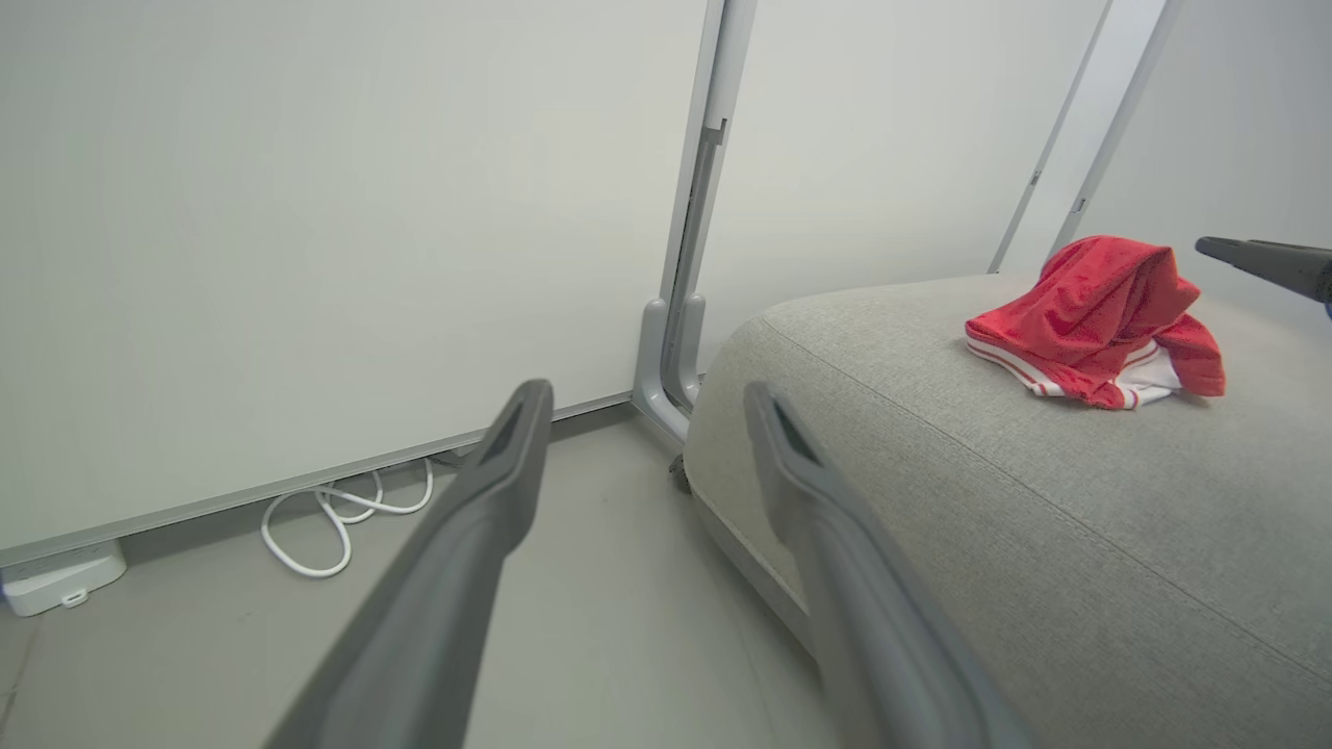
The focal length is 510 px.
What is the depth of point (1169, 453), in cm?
33.7
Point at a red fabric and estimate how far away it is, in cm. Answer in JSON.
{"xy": [1107, 303], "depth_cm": 36.9}
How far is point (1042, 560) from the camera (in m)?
0.308
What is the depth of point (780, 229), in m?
0.857
